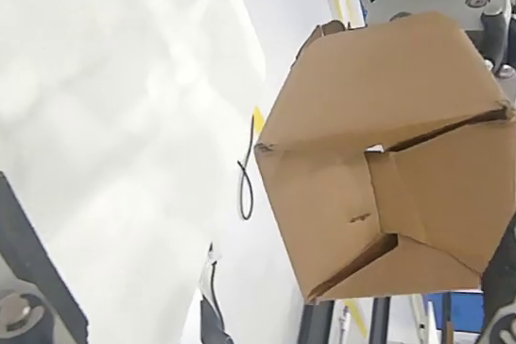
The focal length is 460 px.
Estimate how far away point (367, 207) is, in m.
0.176
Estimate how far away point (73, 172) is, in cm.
31.7
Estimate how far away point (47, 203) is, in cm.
29.8
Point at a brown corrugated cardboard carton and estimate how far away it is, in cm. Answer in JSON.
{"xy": [388, 136], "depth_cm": 14.5}
